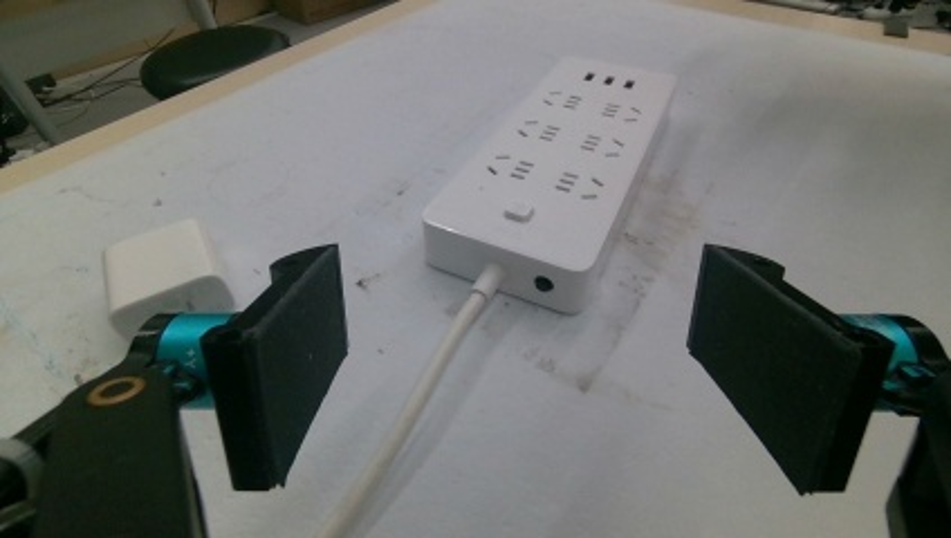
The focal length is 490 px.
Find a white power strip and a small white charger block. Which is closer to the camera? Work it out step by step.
White power strip: pixel (555, 169), depth: about 26.3 cm
Small white charger block: pixel (164, 270), depth: about 21.7 cm
Compare the depths: 21.7 < 26.3
Answer: small white charger block
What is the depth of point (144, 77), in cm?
99.6
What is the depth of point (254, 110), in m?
0.378
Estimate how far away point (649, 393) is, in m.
0.201
